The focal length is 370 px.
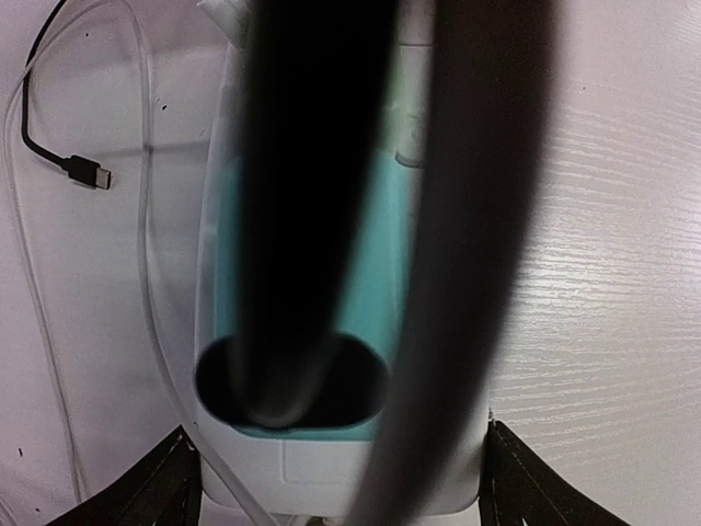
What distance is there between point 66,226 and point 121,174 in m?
0.036

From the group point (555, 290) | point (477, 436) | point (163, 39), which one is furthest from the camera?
point (163, 39)

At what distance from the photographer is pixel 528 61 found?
5.22 inches

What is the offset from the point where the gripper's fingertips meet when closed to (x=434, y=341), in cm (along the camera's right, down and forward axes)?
(3.1, -2.5, 2.3)

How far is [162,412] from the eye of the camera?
12.0 cm

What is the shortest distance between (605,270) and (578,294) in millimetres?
16

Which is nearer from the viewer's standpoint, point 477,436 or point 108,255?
point 477,436

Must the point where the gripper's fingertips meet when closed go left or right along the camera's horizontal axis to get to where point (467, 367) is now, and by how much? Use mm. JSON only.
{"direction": "right", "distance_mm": 42}

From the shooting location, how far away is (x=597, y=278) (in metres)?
0.116

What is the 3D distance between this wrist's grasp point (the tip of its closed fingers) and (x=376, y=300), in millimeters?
43

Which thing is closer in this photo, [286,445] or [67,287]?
[286,445]

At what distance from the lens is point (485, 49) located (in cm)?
13.3

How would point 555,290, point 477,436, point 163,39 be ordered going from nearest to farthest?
point 477,436 < point 555,290 < point 163,39

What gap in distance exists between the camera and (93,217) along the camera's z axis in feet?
0.437

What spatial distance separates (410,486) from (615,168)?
14.1cm

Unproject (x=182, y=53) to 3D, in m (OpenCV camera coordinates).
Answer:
(-0.072, -0.093, 0.142)

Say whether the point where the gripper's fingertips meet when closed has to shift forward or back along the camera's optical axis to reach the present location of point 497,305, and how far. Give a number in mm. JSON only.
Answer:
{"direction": "forward", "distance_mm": 25}

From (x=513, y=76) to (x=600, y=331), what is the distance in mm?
109

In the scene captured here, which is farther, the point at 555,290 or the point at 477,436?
the point at 555,290

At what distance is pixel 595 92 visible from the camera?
12.7 centimetres

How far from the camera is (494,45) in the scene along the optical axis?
13.4cm

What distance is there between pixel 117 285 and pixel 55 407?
0.224ft

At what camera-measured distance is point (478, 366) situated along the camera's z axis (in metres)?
0.115

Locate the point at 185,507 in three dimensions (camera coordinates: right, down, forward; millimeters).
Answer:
(-41, 68, 79)

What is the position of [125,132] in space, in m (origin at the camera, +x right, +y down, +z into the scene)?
(-0.093, -0.054, 0.138)

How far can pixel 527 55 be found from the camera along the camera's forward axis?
13.3 centimetres
